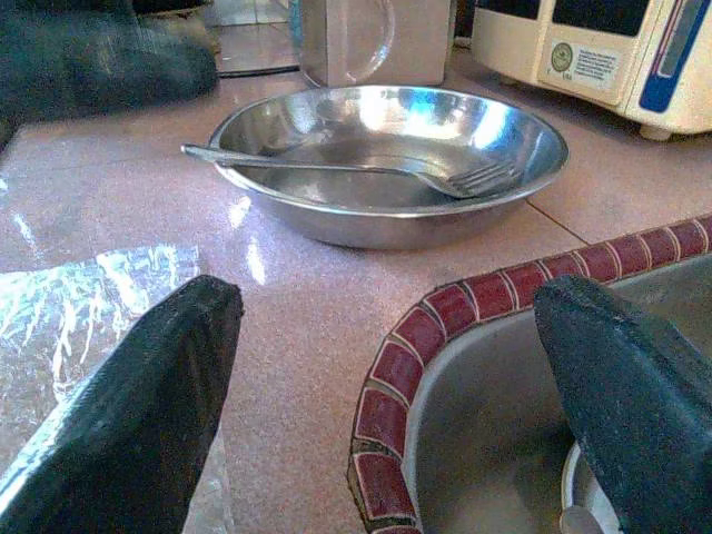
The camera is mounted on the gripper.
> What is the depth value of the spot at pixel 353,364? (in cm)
14.8cm
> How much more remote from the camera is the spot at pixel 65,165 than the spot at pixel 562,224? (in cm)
6.5cm
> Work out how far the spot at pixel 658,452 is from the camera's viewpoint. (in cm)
6.4cm
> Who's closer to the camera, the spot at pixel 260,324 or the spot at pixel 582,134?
the spot at pixel 260,324
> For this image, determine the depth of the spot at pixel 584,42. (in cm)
29.2cm
